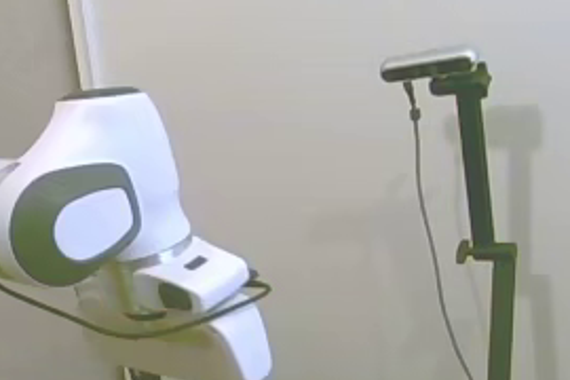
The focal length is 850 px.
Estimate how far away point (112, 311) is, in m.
0.74
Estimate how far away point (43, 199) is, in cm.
57.5
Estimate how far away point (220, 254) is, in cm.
68.0
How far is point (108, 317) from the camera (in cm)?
75.4
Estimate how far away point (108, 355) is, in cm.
77.6
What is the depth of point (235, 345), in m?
0.65
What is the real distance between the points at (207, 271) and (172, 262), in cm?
3.0
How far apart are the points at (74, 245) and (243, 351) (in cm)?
15.9
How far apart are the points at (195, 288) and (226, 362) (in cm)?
7.0
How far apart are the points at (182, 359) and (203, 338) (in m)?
0.04
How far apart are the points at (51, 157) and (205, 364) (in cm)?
21.2
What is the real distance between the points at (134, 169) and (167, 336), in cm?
15.2
